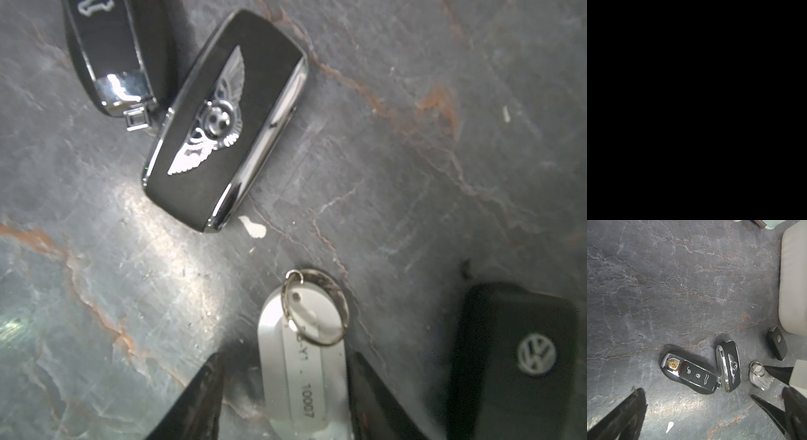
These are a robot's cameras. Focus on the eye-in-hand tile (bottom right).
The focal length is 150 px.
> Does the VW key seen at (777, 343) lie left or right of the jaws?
Going by the photo, right.
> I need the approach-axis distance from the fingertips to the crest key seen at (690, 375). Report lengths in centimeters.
5.1 centimeters along the approach axis.
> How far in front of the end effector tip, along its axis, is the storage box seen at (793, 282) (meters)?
About 0.210 meters, forward only.
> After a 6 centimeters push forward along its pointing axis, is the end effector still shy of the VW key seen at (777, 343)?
Yes
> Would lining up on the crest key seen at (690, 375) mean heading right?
No
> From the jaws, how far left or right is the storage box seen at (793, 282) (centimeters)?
It's 15.3 centimeters right.
